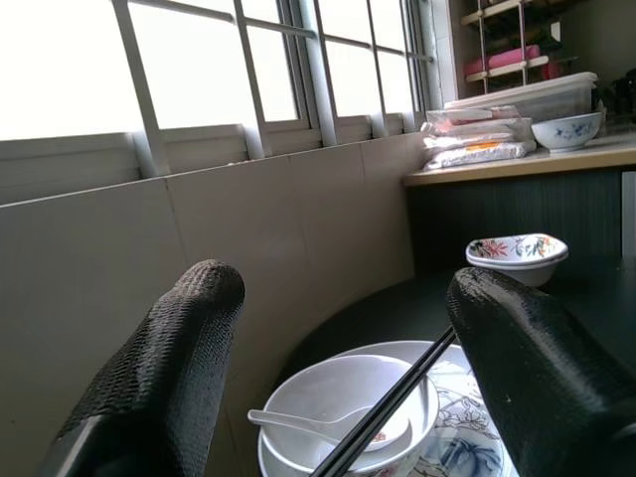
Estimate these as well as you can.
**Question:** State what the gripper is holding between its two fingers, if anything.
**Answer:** The gripper is open, with nothing held between its two fingers.

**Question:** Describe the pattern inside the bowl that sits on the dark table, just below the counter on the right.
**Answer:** It has a colourful floral pattern with red flowers and leaves on white.

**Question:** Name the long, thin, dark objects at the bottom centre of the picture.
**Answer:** They look like a pair of black chopsticks.

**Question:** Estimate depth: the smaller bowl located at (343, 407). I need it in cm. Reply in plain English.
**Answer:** 36.6 cm or so.

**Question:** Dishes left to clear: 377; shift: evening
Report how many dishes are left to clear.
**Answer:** 377 dishes

